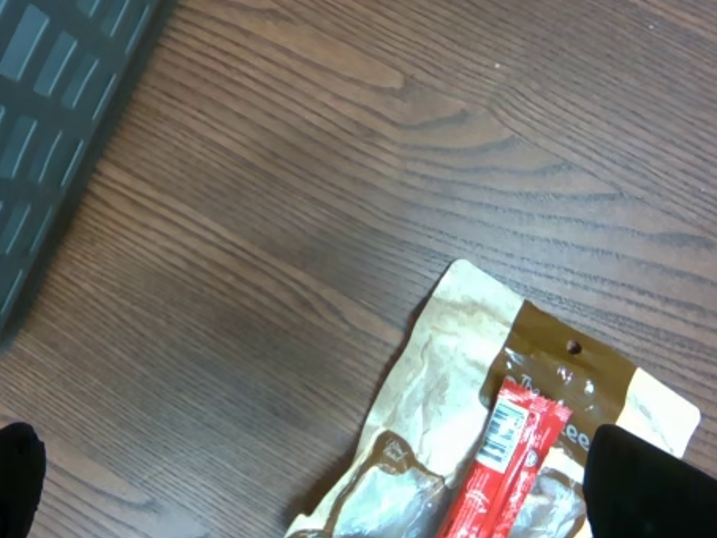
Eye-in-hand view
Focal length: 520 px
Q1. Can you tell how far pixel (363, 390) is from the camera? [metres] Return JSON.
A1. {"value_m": 0.292}

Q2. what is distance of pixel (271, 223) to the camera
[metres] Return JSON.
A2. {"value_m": 0.290}

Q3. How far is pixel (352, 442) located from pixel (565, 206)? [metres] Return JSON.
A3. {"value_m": 0.176}

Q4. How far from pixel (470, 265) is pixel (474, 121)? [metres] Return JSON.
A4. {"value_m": 0.079}

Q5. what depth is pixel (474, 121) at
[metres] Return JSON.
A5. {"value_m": 0.291}

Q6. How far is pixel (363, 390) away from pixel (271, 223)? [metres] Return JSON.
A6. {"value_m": 0.107}

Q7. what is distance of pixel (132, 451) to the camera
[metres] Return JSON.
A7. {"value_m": 0.291}

